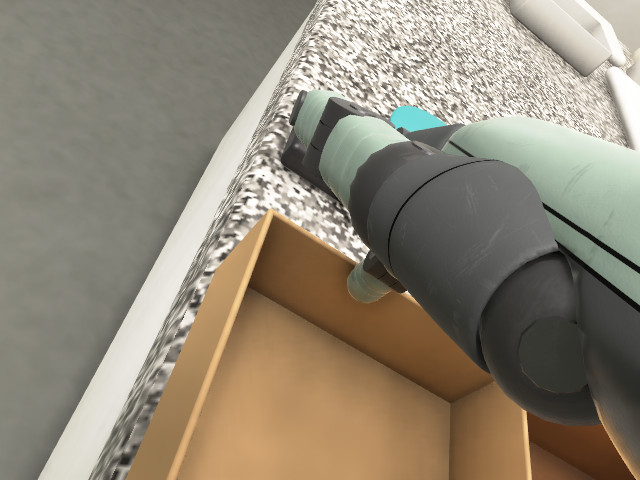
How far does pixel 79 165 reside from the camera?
145.3 cm

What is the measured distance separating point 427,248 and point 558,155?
29mm

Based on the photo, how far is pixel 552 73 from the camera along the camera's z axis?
898mm

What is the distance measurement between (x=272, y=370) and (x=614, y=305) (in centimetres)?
21.4

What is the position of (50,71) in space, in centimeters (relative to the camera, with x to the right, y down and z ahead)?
(-72.0, -45.0, 156.6)

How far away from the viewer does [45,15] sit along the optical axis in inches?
65.74

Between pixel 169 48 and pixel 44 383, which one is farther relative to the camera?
pixel 169 48

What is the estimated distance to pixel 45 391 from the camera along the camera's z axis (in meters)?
1.12

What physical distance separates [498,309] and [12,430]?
1.17 meters

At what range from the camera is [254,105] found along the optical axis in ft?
4.44

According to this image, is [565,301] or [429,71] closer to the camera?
[565,301]

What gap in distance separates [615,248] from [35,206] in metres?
1.42

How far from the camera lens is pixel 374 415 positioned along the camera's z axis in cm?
29.5

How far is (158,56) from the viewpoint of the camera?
73.06 inches

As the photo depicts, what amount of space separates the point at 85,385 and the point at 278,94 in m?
0.91

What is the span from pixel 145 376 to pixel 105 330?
1046 mm

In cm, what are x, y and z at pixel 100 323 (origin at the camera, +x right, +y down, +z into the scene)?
(-47.1, 17.9, 125.8)

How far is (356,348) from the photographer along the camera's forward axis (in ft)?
1.02

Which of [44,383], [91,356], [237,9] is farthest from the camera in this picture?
[237,9]

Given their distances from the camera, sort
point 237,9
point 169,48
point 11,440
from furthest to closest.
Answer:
point 237,9 > point 169,48 > point 11,440

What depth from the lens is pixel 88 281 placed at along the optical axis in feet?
4.25

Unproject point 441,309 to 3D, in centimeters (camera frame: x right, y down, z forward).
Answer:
(2.2, 1.3, 10.6)

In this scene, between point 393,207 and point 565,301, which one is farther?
point 393,207
